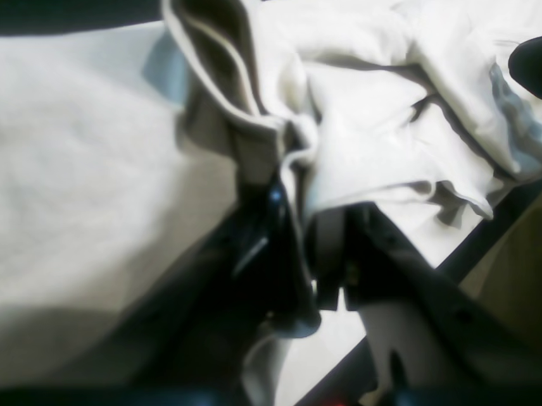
Query: Can you measure point [427, 249] to the T-shirt at pixel [47, 181] in millimeters? Leave out the unit.
Result: 203
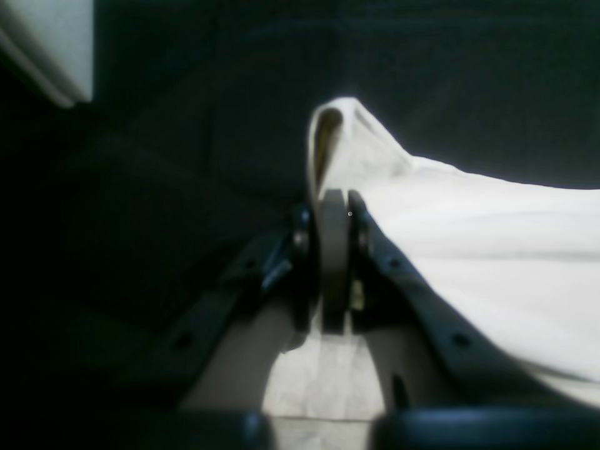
Query: Can you measure the T-shirt at pixel [520, 264] to point [135, 204] in millimeters? Leave out the unit.
Result: 262
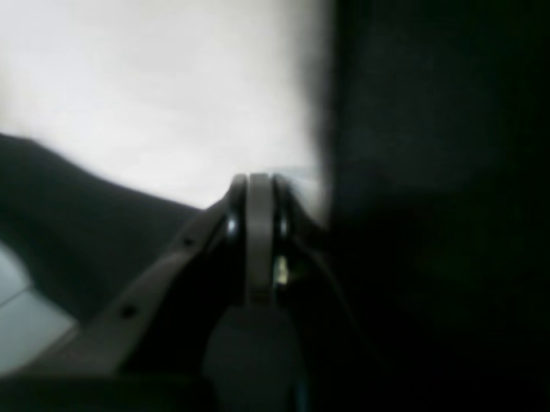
Query: Can you measure point [285, 46] to point [493, 33] in millimeters? Leave out the unit.
Result: 55
